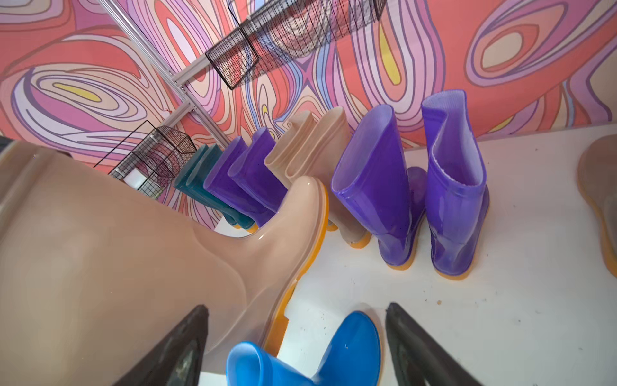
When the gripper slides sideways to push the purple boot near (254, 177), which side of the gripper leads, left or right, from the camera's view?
left
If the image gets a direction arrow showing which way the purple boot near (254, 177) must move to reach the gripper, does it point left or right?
right
